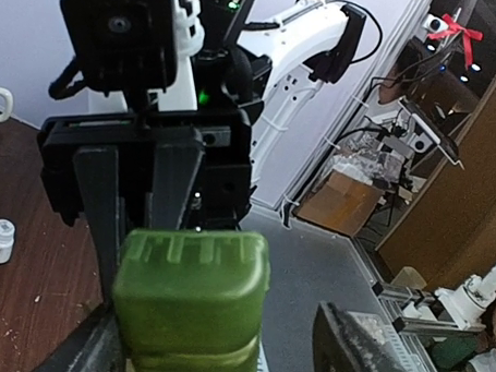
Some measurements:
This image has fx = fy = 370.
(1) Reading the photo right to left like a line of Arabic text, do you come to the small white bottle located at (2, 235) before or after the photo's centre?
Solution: after
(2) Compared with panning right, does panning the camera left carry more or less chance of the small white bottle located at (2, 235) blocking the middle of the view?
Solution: more
